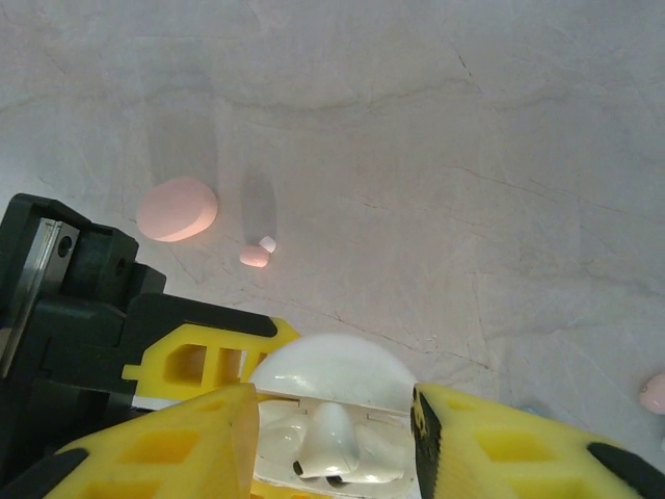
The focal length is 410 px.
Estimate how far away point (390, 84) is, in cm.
28.7
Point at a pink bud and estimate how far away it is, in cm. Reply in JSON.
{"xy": [254, 257], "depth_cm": 28.7}
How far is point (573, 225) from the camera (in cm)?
24.5
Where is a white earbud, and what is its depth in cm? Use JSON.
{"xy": [333, 442], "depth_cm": 9.3}
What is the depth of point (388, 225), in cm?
27.5
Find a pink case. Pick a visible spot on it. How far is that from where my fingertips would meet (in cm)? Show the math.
Where the fingertips would meet: pixel (334, 405), depth ~ 9.3 cm
Pink case: pixel (177, 208), depth ~ 29.3 cm
Forward = object depth - fingertip depth = 29.3 - 9.3 = 20.0 cm
Right of the fingertips ~ -11.0 cm
Down from the fingertips ~ -6.6 cm
Distance = sqrt(forward**2 + right**2 + down**2) = sqrt(20.0**2 + (-11.0)**2 + (-6.6)**2) = 23.8 cm
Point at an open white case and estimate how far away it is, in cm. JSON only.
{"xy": [324, 369], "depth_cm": 10.0}
